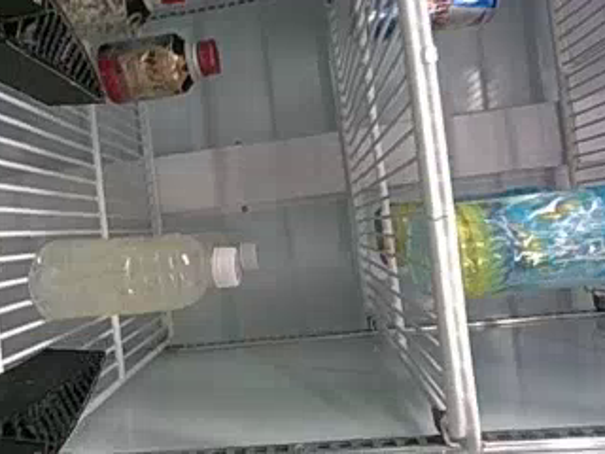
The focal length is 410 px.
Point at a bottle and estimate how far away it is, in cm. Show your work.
Location: (120, 277)
Edges: (28, 282), (240, 267)
Apparent span = sqrt((240 - 28)^2 + (282 - 267)^2) = 213 px
True span ≈ 15.9 cm
Depth = focal length * true span / apparent span = 410 * 15.9 / 213 = 30.6 cm
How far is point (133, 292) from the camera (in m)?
0.30
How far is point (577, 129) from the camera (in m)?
0.51
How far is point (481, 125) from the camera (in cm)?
53.5
